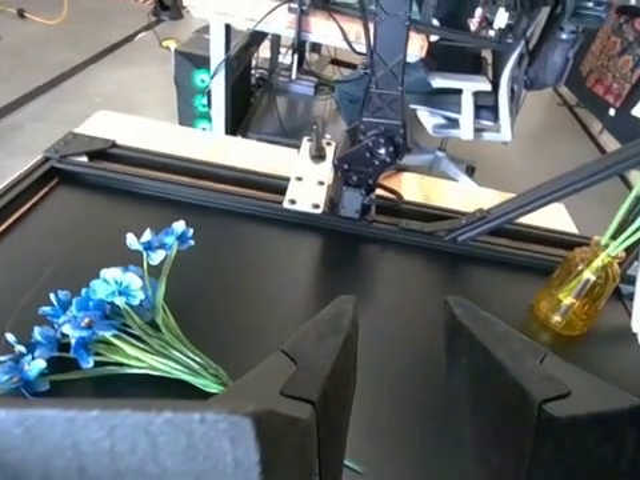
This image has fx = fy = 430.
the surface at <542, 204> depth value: 49.4 centimetres
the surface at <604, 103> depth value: 294.5 centimetres
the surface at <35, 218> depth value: 50.4 centimetres
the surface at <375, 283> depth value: 49.2 centimetres
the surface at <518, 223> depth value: 59.4 centimetres
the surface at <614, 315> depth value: 50.0 centimetres
